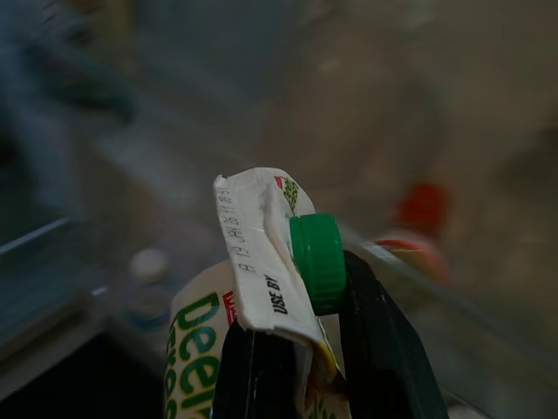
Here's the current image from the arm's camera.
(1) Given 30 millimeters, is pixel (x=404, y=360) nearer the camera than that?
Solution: no
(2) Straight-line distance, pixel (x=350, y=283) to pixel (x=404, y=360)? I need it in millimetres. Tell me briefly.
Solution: Approximately 19 millimeters.
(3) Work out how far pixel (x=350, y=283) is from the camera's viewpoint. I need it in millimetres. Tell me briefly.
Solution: 79 millimeters.
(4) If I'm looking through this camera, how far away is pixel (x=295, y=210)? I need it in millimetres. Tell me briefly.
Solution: 103 millimeters, roughly.
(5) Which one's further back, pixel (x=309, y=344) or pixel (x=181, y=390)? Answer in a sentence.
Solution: It would be pixel (x=181, y=390).
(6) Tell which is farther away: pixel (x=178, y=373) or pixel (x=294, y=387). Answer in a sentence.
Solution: Pixel (x=178, y=373) is the farther one.
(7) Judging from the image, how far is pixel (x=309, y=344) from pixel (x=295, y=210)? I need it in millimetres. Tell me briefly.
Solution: Just about 42 millimeters.
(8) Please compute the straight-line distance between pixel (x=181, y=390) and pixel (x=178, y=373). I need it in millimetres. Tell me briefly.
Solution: ~6 millimeters
